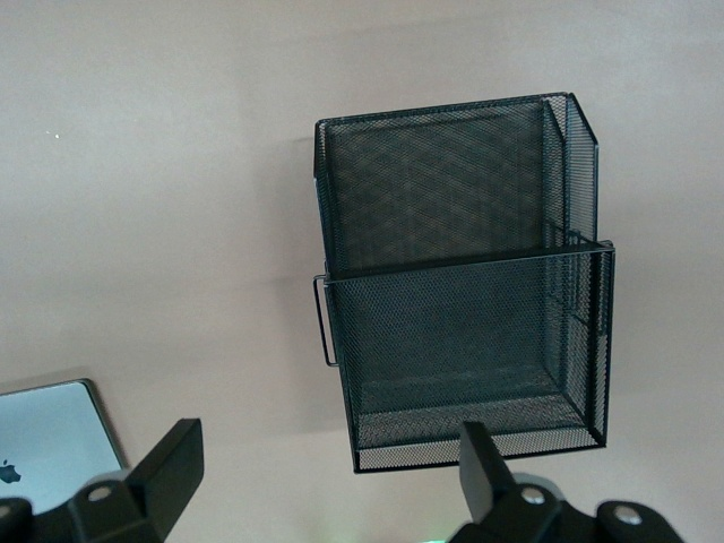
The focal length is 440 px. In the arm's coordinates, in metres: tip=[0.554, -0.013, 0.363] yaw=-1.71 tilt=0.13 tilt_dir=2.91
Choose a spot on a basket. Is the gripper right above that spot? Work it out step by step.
Basket: pixel (509, 189)
Spot straight below the gripper: (352, 277)
Error right in the image ≈ 0.176 m
Error up in the image ≈ 0.068 m
Image right, in the arm's axes = (cos(yaw), sin(yaw)) = (cos(-1.71), sin(-1.71)) = (-0.139, -0.990)
Image up, in the arm's axes = (-sin(yaw), cos(yaw)) = (0.990, -0.139)
Move = error right × image right + error up × image up = 0.176 × (-0.139, -0.990) + 0.068 × (0.990, -0.139) = (0.043, -0.184) m
New position = tip + move = (0.554, -0.013) + (0.043, -0.184) = (0.597, -0.197) m
Length of the move = √(0.043² + (-0.184)²) = 0.189 m
Lined up (within 0.02 m)? 0.189 ≥ 0.02, so no
